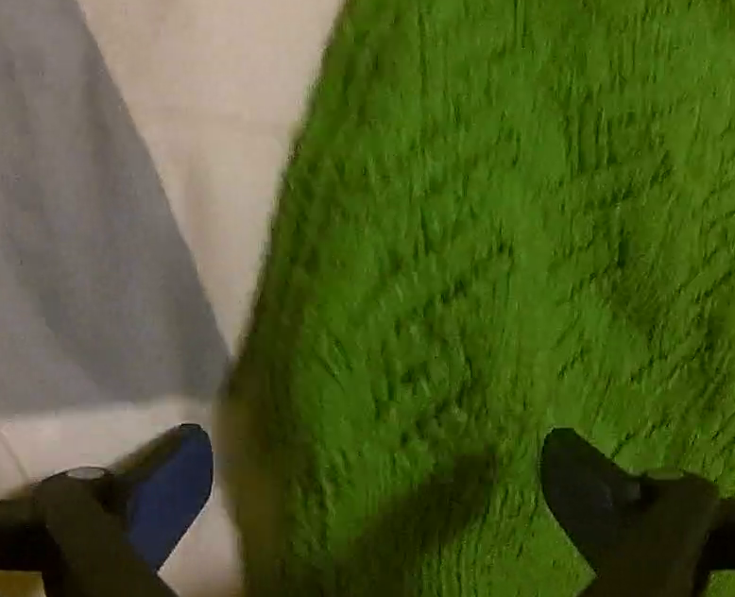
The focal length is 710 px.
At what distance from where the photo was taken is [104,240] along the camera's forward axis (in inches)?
5.37

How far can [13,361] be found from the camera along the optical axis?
12.5 centimetres

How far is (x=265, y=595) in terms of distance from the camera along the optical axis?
15.9 cm

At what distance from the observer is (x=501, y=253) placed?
0.189 meters

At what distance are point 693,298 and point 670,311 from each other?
0.056ft

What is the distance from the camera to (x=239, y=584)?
0.155 m

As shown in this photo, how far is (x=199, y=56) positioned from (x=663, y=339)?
0.194m

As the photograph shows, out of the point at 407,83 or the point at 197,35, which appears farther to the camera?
the point at 407,83

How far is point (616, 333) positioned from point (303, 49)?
144 mm

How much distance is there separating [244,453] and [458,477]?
0.190 ft

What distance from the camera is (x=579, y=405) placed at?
22.3cm

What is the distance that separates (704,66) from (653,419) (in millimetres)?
148

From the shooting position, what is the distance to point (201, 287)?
0.494 feet

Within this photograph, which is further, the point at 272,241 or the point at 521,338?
the point at 521,338

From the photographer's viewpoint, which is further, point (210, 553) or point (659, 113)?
point (659, 113)

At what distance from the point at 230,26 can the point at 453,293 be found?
86mm

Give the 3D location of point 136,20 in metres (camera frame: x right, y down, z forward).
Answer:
(-0.051, -0.061, 0.140)

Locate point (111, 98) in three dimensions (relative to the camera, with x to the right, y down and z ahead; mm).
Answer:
(-54, -42, 137)

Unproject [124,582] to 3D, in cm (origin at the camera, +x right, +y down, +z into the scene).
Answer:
(-2.8, 3.3, 7.3)

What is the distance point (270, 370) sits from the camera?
0.159 meters

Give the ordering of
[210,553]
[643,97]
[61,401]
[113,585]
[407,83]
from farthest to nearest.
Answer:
[643,97], [407,83], [210,553], [61,401], [113,585]

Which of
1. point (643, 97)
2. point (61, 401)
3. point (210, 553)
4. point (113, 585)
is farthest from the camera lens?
point (643, 97)

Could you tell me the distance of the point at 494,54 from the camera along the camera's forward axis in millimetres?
192
